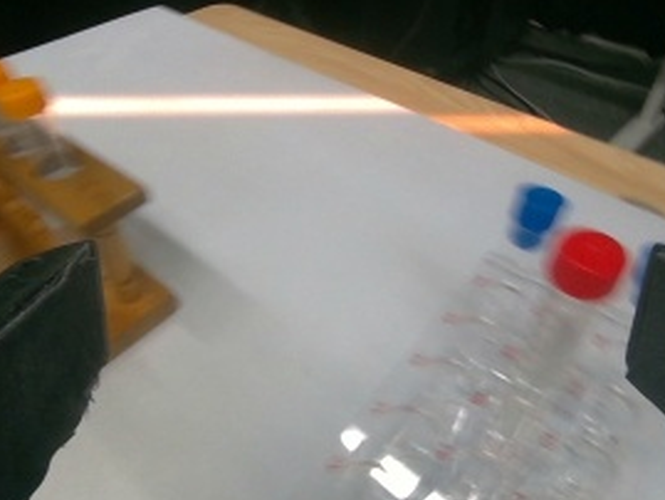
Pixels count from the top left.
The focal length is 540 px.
Checking: how far is the surface at (181, 436) from my camera right now, in centimetres?
Answer: The z-distance from the camera to the surface at (181, 436) is 24.5 cm.
Does the surface at (201, 399) lie farther from the camera than the surface at (208, 263)? (Y/N)
Answer: N.
Report the point-to-point distance between the surface at (278, 181) and the surface at (181, 436). Answer in centimetres.
Answer: From the surface at (278, 181) to the surface at (181, 436) it is 19.4 cm.
The surface at (58, 23) is how far from the camera, in centimetres?
Answer: The distance from the camera to the surface at (58, 23) is 124.0 cm.
How far is the surface at (367, 483) from me, looking through this camera, in centimetres?
Answer: Along the camera's viewing axis, the surface at (367, 483) is 16.5 cm out.
is the surface at (490, 216) closer than 60 cm to the camera
(Y/N)
Answer: Y.
Give me the depth of the surface at (278, 181). Answer in centimetres.
Answer: The surface at (278, 181) lies at roughly 38.2 cm from the camera.
